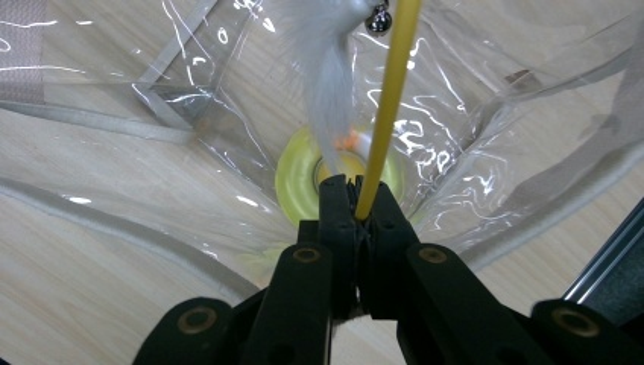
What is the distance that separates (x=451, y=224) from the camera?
286 mm

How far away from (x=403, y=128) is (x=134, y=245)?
241 millimetres

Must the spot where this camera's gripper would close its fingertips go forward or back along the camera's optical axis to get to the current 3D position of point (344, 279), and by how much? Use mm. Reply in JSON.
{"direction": "back", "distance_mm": 29}

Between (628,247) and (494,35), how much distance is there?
3.695ft

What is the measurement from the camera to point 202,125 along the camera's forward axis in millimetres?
262

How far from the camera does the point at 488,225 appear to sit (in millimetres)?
286

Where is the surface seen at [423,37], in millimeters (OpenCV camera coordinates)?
(84, -120, 273)

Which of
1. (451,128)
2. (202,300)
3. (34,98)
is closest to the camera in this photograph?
(202,300)

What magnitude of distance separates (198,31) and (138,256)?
0.187 m

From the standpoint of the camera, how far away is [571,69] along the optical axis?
0.285 meters

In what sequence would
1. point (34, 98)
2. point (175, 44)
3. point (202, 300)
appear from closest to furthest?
point (202, 300)
point (34, 98)
point (175, 44)

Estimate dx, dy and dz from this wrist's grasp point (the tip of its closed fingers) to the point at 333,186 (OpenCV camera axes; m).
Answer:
(-0.004, -0.005, 0.009)

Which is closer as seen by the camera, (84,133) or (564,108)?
(84,133)

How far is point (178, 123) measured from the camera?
0.818 feet

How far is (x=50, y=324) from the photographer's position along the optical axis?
0.267 metres

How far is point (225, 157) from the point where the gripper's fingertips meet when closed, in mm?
179

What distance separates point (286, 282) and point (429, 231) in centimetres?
24.3

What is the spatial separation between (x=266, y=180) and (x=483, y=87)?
0.199m

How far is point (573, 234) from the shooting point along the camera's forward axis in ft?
0.972

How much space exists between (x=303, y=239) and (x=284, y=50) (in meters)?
0.213

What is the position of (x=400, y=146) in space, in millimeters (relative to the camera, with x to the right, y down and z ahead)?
(66, -29, 275)

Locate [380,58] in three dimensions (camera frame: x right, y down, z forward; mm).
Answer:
(49, -101, 271)

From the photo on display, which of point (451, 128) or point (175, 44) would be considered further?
point (451, 128)

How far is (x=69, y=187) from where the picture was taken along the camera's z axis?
0.260 m

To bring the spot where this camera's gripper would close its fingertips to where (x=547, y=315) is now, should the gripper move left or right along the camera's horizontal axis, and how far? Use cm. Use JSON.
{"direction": "right", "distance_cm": 3.0}

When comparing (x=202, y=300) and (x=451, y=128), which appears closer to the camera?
(x=202, y=300)

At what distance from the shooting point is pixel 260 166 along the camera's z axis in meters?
0.270
